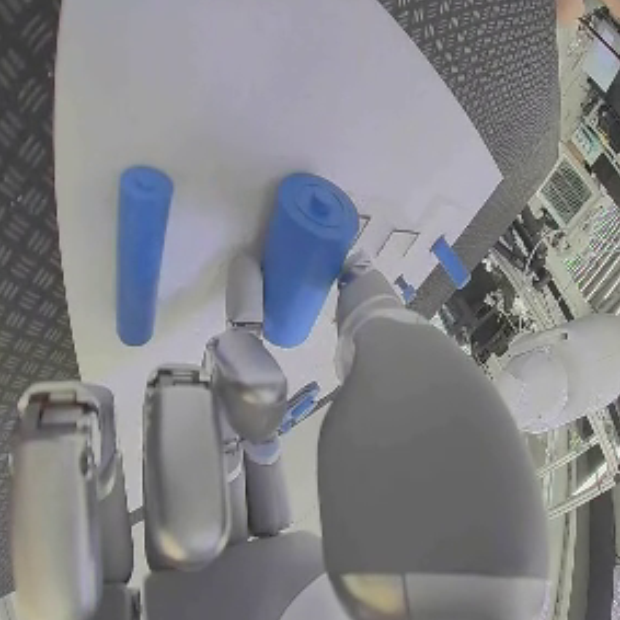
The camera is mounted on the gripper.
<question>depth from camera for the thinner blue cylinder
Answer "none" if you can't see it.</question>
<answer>8cm.</answer>
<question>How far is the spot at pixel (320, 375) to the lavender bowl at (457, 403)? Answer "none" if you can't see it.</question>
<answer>none</answer>
